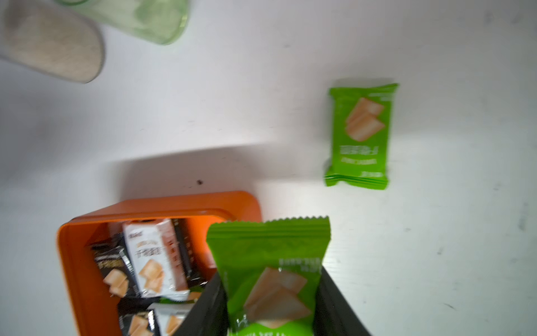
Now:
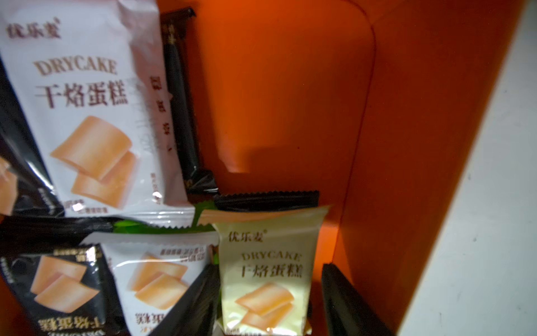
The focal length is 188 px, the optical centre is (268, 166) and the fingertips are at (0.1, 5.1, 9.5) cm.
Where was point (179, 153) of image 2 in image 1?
[183, 266]
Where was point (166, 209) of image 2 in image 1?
[177, 292]
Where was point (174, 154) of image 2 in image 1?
[180, 267]
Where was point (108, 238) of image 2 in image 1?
[157, 306]
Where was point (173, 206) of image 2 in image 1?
[179, 291]
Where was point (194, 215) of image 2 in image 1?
[189, 294]
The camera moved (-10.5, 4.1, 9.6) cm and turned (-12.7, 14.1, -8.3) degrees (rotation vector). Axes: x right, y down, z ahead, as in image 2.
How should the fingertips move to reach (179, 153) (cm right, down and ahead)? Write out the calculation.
In image 1: (183, 266)
Lens distortion: small
Without the rotation = (183, 266) rotated by (12.7, -14.1, 8.3) degrees = (118, 212)
Disparity in x = 118 - 179 = -61 px
Pixels from centre = 118 - 268 = -150 px
Depth = (focal length * move right - pixels from centre * move ahead) / disparity = (188 * (-10.5) - (-150) * 9.6) / (-61) = (-1974 - (-1440)) / (-61) = -534 / (-61) = 8.8 cm
Right of the camera = (x - centre x) * depth / focal length = (179 - 268) * 8.8 / 188 = -4.2 cm
Down from the camera = (y - centre y) * depth / focal length = (153 - 166) * 8.8 / 188 = -0.6 cm
From the fingertips = (right, down, depth) - fingertips = (-4.2, -0.6, 8.8) - (0.1, 5.1, 9.5) = (-4.3, -5.7, -0.7) cm
Between the fingers? no
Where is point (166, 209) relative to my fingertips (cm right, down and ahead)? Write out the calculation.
In image 1: (177, 292)
Lens distortion: small
Without the rotation = (177, 292) rotated by (12.7, -14.1, 8.3) degrees = (110, 236)
Disparity in x = 110 - 166 = -56 px
Pixels from centre = 110 - 268 = -158 px
Depth = (focal length * move right - pixels from centre * move ahead) / disparity = (188 * (-10.5) - (-158) * 9.6) / (-56) = (-1974 - (-1516.8)) / (-56) = -457.2 / (-56) = 8.2 cm
Right of the camera ≈ -4.4 cm
Down from the camera ≈ 1.7 cm
From the fingertips = (right, down, depth) - fingertips = (-4.4, 1.7, 8.2) - (0.1, 5.1, 9.5) = (-4.5, -3.4, -1.3) cm
Between the fingers? no
